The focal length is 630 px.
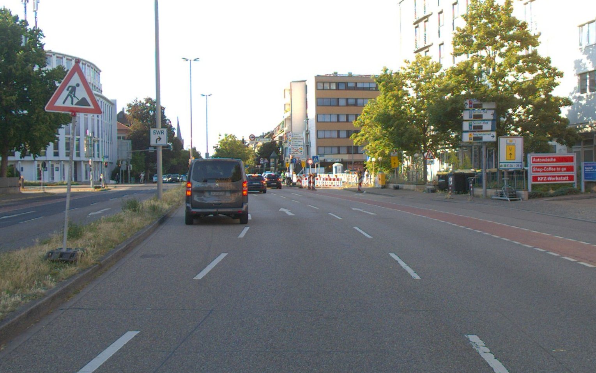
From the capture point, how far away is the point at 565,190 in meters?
31.0

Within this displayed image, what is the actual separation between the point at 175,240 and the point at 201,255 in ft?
9.09

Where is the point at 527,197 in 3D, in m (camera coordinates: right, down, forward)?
(11.43, 0.51, 30.76)

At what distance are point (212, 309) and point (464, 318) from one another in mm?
2768

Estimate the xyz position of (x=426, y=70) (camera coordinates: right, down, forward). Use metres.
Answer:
(9.95, -8.52, 48.19)

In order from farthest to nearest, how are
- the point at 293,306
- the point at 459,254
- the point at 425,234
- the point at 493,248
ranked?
1. the point at 425,234
2. the point at 493,248
3. the point at 459,254
4. the point at 293,306

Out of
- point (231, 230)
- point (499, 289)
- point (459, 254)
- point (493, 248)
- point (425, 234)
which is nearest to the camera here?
point (499, 289)

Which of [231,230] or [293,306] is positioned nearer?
[293,306]

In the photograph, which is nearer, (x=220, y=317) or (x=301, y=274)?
(x=220, y=317)

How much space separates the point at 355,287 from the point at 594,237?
8504mm

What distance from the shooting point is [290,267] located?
10.1 m

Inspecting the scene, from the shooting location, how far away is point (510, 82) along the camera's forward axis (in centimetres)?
3694

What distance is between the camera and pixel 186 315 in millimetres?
6877

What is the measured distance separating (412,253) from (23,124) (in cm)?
5045

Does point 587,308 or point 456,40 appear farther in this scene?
point 456,40

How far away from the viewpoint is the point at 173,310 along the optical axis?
707 centimetres

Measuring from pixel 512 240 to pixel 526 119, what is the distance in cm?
2670

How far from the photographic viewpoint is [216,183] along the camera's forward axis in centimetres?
1795

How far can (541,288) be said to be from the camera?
8.18 m

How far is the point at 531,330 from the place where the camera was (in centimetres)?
607

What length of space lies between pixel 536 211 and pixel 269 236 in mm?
13365

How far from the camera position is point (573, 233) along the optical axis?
15730 mm

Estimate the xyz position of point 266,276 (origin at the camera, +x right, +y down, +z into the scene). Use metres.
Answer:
(-0.47, 1.26, 9.32)
